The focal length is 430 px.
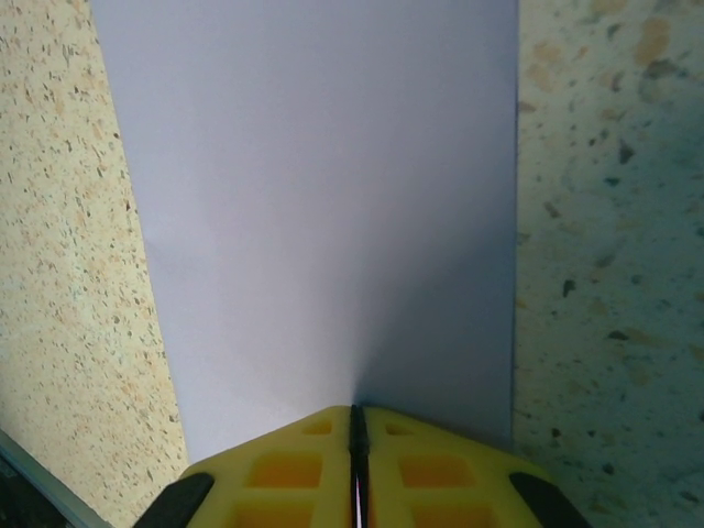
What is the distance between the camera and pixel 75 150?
131 millimetres

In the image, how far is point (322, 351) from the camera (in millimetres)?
93

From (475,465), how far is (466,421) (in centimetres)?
1.2

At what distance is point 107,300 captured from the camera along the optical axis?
0.493 feet

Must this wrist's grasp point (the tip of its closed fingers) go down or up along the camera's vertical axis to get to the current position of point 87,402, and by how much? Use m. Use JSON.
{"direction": "down", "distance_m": 0.026}

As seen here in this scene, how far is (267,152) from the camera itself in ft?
0.279

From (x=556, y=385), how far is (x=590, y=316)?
0.013 metres

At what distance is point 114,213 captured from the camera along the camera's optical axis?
0.129 m

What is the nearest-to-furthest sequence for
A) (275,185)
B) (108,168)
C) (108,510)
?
1. (275,185)
2. (108,168)
3. (108,510)

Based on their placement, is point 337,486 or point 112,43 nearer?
point 337,486

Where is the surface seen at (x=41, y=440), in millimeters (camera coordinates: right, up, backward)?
(-197, -108, -268)

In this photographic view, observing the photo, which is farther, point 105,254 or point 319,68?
point 105,254

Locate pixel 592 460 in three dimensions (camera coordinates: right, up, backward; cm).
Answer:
(3.7, -3.0, -6.6)

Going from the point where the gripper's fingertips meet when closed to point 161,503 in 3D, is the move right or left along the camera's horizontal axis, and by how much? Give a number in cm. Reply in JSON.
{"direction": "left", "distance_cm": 2.7}

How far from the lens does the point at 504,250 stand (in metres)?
0.064

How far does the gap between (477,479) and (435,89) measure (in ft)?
0.187

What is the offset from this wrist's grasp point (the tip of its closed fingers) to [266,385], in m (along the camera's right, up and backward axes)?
(-0.023, 0.005, -0.016)

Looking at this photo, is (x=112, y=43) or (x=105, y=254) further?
(x=105, y=254)

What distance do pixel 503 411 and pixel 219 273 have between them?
0.071 meters

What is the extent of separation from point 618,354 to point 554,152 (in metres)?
0.029

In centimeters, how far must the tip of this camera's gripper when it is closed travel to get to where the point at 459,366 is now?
3.1

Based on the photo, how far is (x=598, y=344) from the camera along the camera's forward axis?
0.061 metres

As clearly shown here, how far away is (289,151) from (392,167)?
2.3 centimetres

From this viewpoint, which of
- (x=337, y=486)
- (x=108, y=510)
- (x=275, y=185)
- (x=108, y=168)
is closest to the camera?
(x=337, y=486)

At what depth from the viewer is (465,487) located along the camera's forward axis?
0.196ft

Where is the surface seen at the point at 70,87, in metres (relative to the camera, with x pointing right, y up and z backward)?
(-0.081, 0.052, -0.122)

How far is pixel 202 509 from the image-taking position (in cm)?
5.5
